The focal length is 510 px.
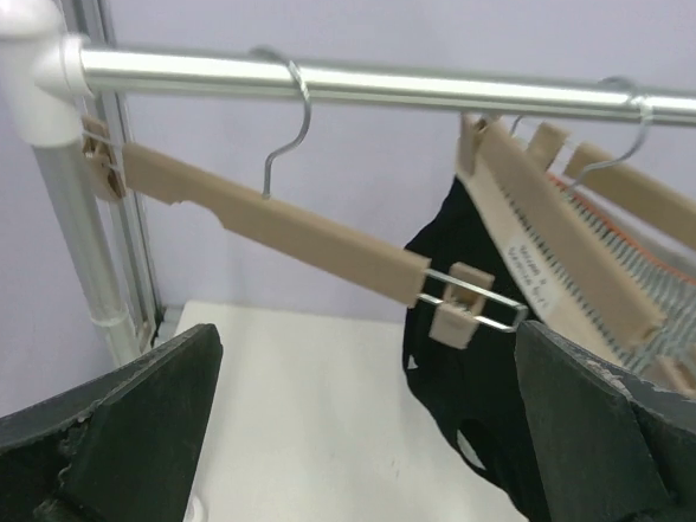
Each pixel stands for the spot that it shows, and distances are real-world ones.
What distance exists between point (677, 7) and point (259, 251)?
0.581 metres

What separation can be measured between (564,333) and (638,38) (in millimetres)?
401

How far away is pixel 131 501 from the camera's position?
0.324 feet

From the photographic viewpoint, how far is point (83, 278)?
12.08 inches

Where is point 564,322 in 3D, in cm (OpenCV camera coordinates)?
(13.5, 3.9, 31.2)

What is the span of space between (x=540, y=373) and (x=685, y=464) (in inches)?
2.38

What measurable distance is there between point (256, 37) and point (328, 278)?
35.8 cm

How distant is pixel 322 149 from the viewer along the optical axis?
0.634m

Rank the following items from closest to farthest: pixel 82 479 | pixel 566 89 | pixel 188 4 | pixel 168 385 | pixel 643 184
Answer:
1. pixel 82 479
2. pixel 168 385
3. pixel 566 89
4. pixel 643 184
5. pixel 188 4

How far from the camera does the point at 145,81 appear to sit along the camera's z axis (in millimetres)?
228

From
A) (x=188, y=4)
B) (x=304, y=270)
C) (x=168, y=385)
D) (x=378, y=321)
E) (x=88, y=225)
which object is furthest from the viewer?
(x=378, y=321)

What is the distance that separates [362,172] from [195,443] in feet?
1.799

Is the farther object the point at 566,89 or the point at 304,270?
the point at 304,270

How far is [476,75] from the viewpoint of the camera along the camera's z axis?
0.818 ft

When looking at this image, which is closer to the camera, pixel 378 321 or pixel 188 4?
pixel 188 4

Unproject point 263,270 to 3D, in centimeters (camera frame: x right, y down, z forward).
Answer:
(-12.6, 1.4, 77.4)

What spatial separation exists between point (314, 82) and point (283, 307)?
2.022ft

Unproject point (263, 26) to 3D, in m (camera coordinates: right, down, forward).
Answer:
(-0.088, -0.245, 0.541)

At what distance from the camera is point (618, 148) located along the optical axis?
619 millimetres

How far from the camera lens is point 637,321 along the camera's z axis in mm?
270

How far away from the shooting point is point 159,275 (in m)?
0.789

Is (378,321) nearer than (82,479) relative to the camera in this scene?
No

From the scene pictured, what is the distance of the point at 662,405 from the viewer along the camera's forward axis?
8.2 centimetres
